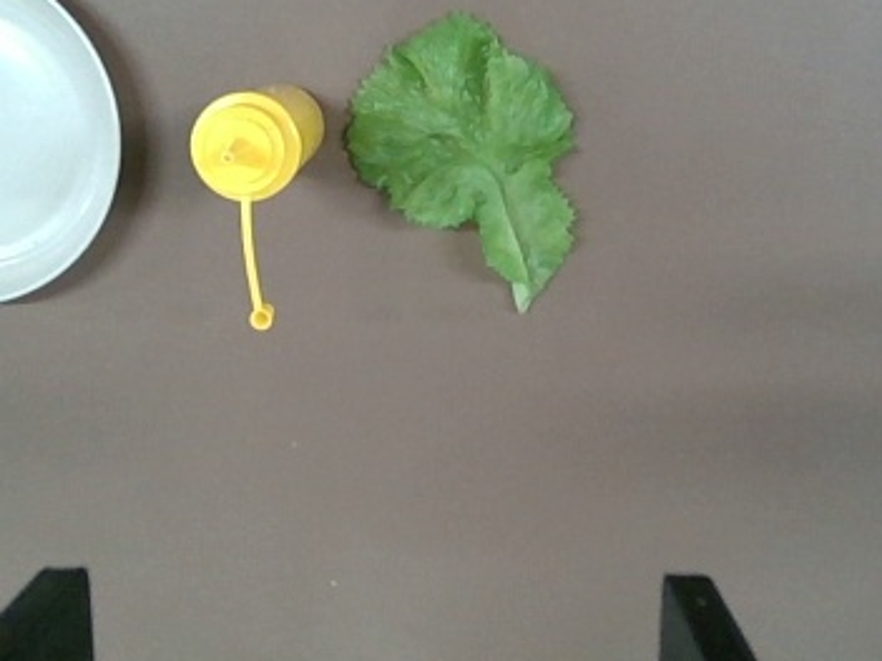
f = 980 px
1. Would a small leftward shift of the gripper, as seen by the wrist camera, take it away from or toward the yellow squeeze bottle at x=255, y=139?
toward
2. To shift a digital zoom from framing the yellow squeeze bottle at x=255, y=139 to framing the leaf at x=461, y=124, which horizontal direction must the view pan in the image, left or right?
right
